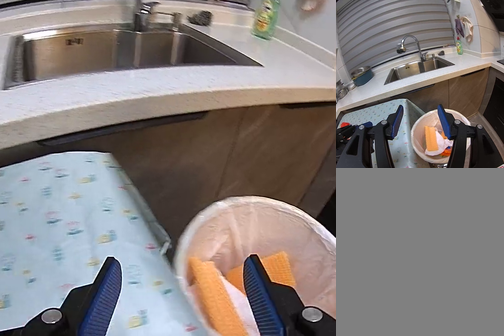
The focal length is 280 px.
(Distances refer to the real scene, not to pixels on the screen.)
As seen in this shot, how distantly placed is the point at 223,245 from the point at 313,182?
29.34 inches

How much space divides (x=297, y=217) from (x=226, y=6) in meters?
0.947

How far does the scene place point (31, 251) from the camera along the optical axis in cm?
26.4

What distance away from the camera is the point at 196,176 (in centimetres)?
62.3

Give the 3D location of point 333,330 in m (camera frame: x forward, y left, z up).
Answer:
(0.059, -0.047, -0.045)

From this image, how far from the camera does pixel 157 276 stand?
0.856 ft

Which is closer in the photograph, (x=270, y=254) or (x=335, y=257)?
(x=335, y=257)

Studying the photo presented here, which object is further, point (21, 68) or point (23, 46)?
point (23, 46)

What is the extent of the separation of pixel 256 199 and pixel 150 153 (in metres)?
0.212

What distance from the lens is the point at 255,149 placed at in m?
0.665

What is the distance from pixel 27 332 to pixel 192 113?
44.9 centimetres

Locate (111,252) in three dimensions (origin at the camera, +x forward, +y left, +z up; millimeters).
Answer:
(277, 59, -86)

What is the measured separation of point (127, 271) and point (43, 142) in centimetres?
23.0

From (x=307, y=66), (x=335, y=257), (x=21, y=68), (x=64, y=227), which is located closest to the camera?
(x=64, y=227)

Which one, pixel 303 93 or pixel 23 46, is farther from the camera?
pixel 23 46

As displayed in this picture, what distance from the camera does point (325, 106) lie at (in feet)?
2.205

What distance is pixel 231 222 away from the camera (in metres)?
0.403

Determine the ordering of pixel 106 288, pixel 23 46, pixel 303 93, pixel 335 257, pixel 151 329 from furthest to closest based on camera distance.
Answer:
pixel 23 46
pixel 303 93
pixel 335 257
pixel 151 329
pixel 106 288

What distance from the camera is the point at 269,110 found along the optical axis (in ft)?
1.932

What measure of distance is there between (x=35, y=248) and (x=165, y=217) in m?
0.429

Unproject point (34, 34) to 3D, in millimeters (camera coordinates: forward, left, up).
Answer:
(691, 394, 397)

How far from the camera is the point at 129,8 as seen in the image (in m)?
0.829

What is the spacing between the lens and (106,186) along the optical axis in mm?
350
